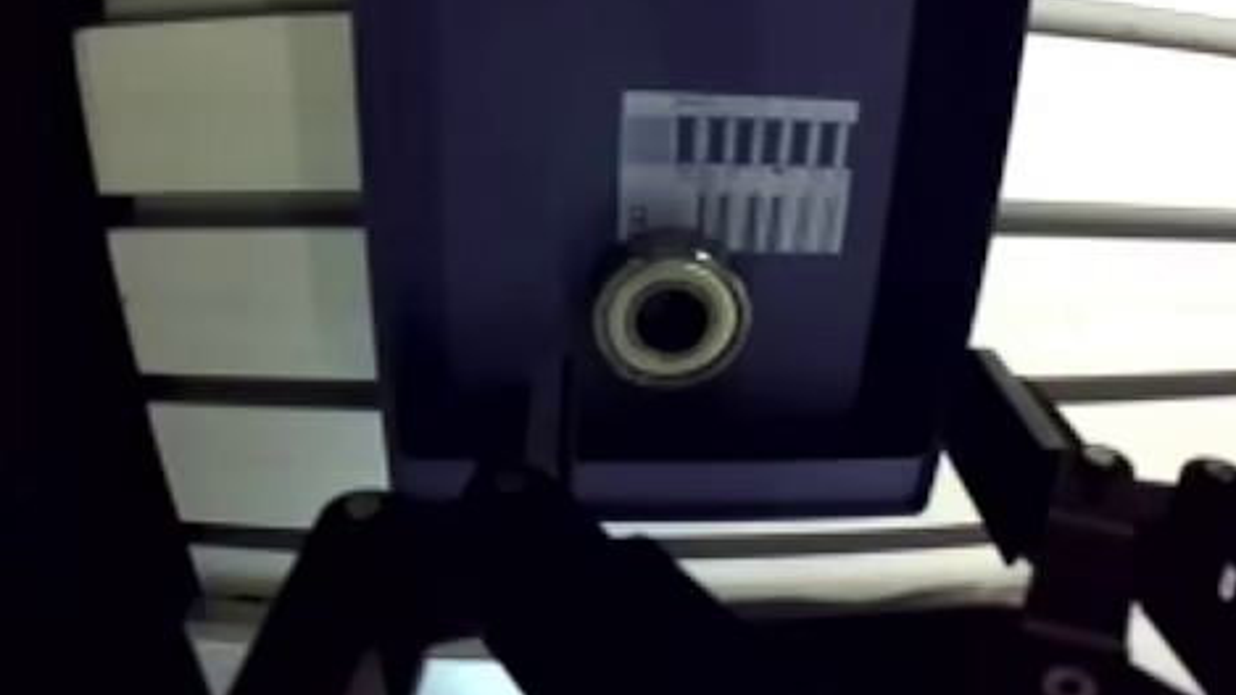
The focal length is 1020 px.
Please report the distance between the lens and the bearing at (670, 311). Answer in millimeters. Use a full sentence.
The distance between the lens and the bearing at (670, 311) is 223 mm.
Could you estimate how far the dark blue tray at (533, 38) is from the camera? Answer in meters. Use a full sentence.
The camera sees the dark blue tray at (533, 38) at a depth of 0.200 m.
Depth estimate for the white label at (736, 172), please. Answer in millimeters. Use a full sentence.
The z-distance from the camera to the white label at (736, 172) is 213 mm.
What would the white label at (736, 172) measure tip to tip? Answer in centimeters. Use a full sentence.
Based on the photo, the length of the white label at (736, 172) is estimated at 5.0 cm.
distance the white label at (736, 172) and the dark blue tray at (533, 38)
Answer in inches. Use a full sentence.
The estimated distance from the dark blue tray at (533, 38) to the white label at (736, 172) is 2.0 in.
